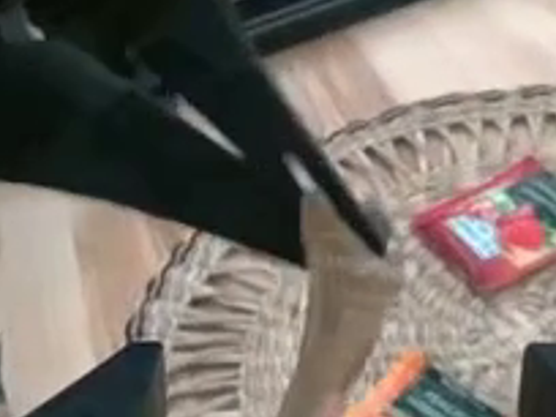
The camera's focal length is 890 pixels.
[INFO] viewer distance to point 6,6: 14.2cm
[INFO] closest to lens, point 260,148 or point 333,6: point 260,148
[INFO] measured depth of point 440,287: 41.2cm
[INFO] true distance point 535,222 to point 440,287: 5.7cm
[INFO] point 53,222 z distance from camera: 51.9cm
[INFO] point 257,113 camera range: 14.1cm
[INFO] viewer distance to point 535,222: 42.3cm
